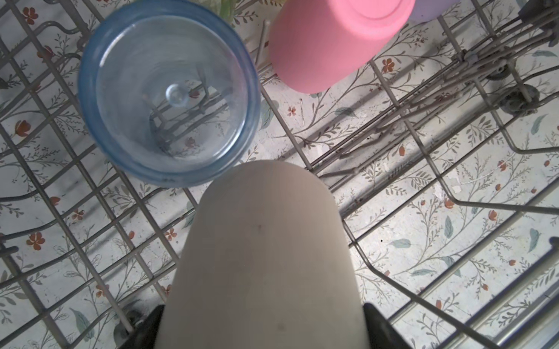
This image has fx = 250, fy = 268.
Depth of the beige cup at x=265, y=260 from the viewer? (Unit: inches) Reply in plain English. Looking through the camera, the beige cup at x=265, y=260 is about 2.9 in away.
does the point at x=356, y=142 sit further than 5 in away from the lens yes
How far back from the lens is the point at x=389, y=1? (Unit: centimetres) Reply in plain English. The camera is separated from the point at x=389, y=1 by 14.9 cm.
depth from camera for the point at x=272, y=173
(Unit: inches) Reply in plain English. From the lens, the point at x=272, y=173 is about 4.1 in away.
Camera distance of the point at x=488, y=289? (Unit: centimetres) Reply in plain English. The point at x=488, y=289 sits 31.3 cm from the camera.
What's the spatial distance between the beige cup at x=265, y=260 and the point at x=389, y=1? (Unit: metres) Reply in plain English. The actual distance between the beige cup at x=265, y=260 and the point at x=389, y=1 is close to 0.154 m.
